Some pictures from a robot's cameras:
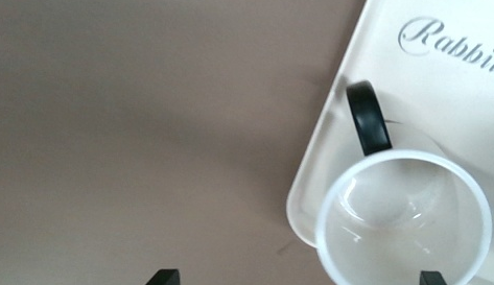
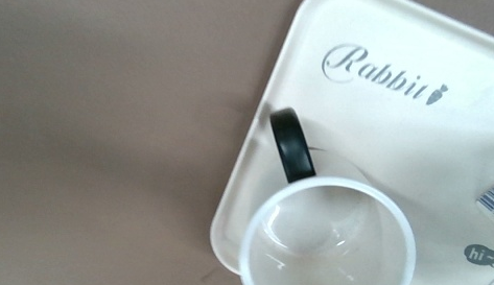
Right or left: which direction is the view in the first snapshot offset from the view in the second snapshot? left
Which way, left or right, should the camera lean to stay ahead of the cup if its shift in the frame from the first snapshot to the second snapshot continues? left
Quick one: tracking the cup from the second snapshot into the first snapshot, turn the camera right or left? right
